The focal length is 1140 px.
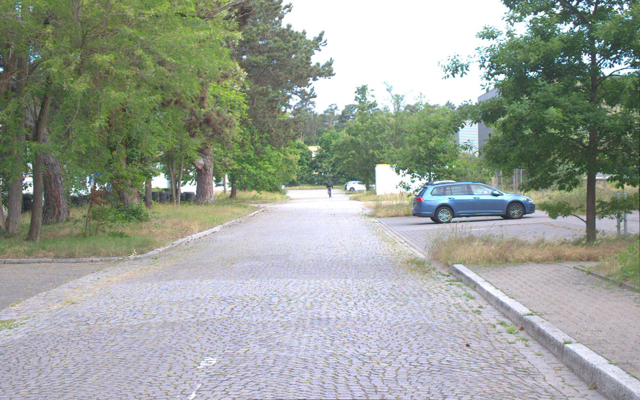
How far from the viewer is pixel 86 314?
13906 mm

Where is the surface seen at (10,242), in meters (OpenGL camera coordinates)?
(-6.68, -1.01, -24.85)

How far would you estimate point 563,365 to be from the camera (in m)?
9.99

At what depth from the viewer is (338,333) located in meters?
11.6

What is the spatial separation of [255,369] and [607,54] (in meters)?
12.9

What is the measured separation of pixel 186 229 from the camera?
3383 cm

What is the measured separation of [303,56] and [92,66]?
123 ft

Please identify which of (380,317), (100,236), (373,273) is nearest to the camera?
(380,317)

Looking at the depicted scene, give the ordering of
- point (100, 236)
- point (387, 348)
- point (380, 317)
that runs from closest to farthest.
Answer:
point (387, 348), point (380, 317), point (100, 236)

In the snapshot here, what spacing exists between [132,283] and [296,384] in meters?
9.92

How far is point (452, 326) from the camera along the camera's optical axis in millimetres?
12386

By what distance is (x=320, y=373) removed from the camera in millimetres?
9225

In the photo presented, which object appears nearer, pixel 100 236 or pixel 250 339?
pixel 250 339

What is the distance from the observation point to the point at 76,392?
28.1ft

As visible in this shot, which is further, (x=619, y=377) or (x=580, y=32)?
(x=580, y=32)

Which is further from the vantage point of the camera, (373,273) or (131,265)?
(131,265)

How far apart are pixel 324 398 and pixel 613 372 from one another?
2318 millimetres

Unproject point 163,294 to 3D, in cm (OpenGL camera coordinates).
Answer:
(-217, -137, -1608)

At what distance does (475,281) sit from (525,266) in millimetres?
1593

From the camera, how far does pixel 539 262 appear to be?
1885 cm

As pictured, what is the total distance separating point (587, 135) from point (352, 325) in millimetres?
11250

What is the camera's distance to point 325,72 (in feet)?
213

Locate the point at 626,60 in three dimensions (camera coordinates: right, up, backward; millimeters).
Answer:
(5363, 2332, -19837)
